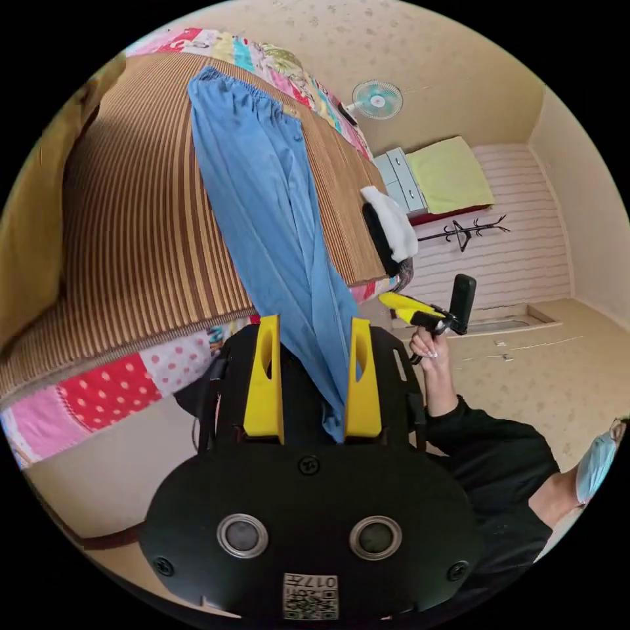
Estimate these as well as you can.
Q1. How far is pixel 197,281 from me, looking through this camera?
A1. about 17.5 cm

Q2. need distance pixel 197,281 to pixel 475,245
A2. about 259.5 cm

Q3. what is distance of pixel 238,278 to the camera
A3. about 21.7 cm

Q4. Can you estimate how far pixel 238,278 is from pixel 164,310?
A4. about 9.9 cm

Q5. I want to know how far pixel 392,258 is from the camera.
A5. about 71.4 cm

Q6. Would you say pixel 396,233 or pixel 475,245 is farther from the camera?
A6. pixel 475,245

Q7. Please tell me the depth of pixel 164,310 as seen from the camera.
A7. about 14.4 cm

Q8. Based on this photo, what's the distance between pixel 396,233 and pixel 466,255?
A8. about 186.5 cm

